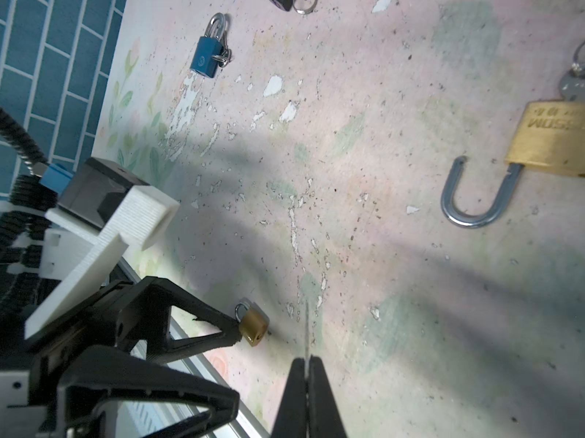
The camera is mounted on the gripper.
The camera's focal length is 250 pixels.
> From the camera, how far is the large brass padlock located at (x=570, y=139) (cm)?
10.0
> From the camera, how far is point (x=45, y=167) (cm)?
14.3
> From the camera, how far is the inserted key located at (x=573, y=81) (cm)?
10.7
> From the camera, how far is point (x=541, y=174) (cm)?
11.1
